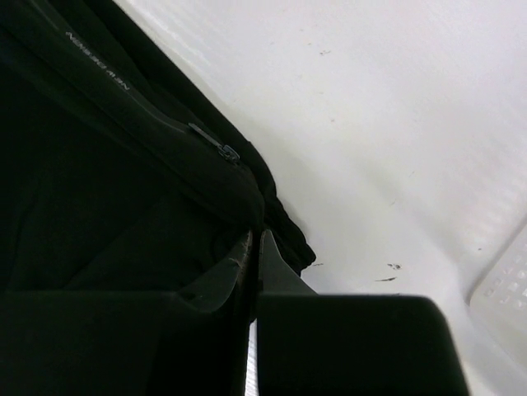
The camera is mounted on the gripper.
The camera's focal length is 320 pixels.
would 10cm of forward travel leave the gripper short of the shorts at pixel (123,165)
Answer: no
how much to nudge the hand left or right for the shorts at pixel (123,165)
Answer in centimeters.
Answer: Probably 7.5cm left.
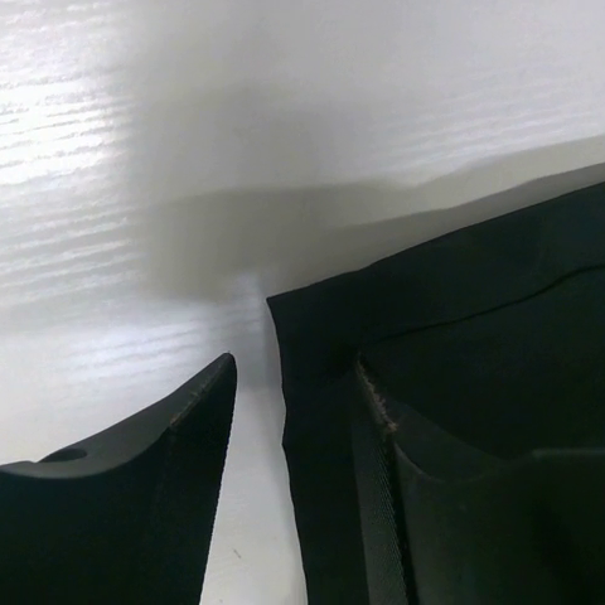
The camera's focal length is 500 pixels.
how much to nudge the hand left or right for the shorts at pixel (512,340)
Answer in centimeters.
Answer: Probably 8.1cm right.
